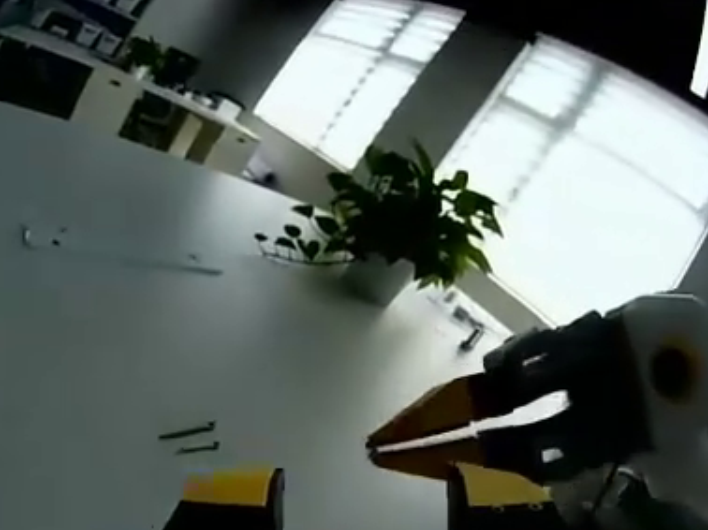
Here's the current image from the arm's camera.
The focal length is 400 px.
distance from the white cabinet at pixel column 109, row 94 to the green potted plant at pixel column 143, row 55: 57.6 centimetres
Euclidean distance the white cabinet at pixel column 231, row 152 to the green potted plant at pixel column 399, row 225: 259.4 centimetres
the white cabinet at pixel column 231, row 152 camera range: 292.2 centimetres
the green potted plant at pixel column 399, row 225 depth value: 80.8 centimetres
